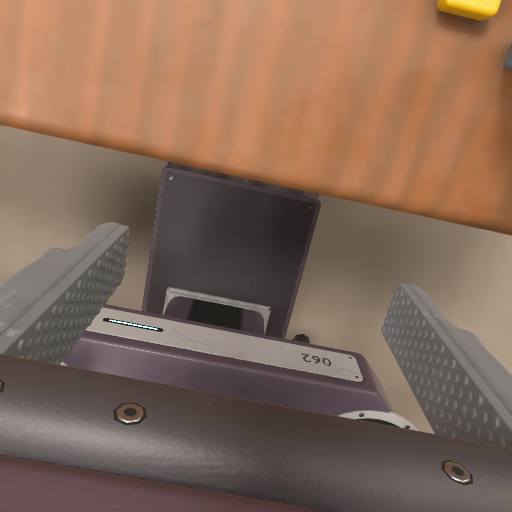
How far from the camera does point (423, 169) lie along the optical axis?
48.3cm

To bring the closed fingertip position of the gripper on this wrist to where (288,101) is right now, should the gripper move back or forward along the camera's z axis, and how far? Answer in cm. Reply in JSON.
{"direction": "forward", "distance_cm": 27.5}

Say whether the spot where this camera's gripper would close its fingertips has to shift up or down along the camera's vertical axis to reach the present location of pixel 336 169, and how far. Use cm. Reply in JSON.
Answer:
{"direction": "up", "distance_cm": 10.4}

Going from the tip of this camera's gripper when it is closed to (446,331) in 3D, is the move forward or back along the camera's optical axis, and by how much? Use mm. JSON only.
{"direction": "back", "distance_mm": 40}

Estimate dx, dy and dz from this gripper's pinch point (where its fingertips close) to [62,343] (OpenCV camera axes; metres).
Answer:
(-0.056, 0.014, -0.061)

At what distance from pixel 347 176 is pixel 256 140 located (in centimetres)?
10.6

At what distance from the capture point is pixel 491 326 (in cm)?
146.3

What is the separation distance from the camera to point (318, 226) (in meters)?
1.354

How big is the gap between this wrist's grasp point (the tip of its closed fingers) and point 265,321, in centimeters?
100.0

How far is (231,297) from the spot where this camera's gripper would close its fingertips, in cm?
99.0

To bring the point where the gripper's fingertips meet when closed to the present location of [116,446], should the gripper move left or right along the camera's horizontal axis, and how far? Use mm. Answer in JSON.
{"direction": "left", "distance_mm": 20}

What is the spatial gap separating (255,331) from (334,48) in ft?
2.395

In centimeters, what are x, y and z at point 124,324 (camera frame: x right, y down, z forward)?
(-14.2, 7.4, 48.4)

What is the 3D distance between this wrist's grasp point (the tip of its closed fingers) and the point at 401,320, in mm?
58

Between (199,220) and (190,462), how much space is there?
3.461 ft

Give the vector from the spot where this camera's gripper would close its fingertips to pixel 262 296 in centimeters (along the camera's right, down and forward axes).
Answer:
(1.5, 9.5, 98.2)

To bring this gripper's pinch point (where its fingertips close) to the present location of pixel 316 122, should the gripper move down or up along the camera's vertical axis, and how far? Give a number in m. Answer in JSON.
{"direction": "up", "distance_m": 0.150}

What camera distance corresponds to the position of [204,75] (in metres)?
0.453

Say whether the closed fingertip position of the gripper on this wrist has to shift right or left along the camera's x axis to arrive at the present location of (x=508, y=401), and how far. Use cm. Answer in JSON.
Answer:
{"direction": "right", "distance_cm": 6.2}

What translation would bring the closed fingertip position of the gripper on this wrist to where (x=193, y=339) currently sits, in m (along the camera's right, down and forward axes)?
(-0.070, 0.080, 0.301)
